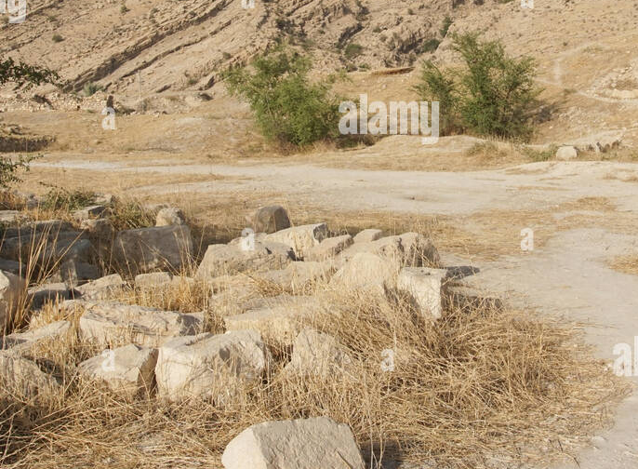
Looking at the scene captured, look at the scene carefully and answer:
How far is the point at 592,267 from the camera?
7.88m

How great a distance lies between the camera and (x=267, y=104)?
26.2m

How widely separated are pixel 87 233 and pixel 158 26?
1843 inches

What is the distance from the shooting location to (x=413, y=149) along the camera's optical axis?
22.1m

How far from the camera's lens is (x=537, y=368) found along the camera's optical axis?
4.87 meters

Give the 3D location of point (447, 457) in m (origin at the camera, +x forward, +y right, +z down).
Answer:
(3.83, 0.62, 1.05)

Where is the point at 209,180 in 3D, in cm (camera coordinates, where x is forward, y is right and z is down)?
(1743, -235, -118)

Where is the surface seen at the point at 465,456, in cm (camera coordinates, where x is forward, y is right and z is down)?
(385, 70, 105)

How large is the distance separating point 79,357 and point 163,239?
3423 millimetres

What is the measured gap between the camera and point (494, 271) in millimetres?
7786

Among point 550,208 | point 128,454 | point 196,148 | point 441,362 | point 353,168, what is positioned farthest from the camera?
point 196,148

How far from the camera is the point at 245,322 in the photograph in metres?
5.24

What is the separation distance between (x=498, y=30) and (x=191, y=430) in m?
51.5

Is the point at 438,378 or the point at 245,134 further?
the point at 245,134

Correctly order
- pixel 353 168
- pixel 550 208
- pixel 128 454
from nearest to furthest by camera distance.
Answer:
pixel 128 454 → pixel 550 208 → pixel 353 168

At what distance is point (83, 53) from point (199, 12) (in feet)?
26.4

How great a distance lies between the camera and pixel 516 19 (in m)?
52.1

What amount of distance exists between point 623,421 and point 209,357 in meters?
2.24

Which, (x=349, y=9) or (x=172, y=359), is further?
(x=349, y=9)

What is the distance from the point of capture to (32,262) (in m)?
6.78

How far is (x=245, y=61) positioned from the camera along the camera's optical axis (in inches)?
1852

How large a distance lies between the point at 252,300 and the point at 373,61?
4939cm

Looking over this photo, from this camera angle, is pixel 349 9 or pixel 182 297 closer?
pixel 182 297
